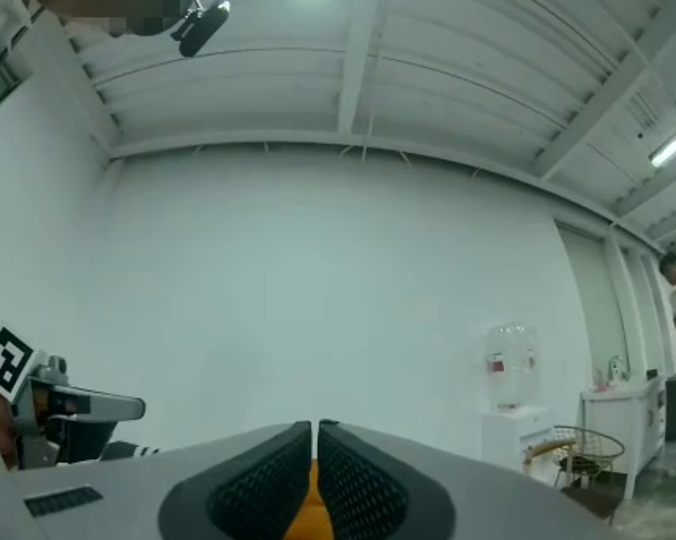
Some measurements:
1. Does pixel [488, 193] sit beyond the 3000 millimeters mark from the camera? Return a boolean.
False
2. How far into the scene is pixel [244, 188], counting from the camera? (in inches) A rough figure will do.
63
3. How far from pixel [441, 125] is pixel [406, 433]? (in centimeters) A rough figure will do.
225
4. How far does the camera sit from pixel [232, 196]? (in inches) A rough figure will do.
62
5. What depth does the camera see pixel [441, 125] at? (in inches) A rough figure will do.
71
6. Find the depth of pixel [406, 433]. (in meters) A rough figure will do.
1.11
